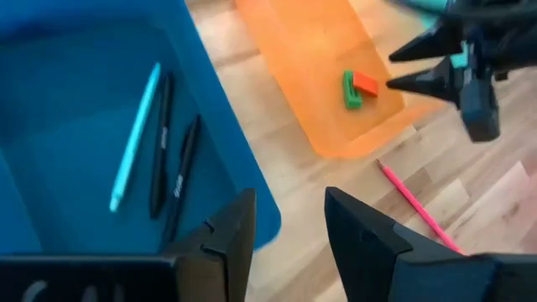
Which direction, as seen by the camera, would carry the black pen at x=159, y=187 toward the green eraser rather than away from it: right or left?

Right.

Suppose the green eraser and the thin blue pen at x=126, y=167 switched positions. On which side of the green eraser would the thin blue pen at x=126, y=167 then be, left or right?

Right.

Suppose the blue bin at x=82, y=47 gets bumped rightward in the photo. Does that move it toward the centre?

Yes.

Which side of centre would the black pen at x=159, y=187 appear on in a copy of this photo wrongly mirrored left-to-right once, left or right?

Right.

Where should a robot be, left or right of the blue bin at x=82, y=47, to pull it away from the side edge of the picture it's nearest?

Right.

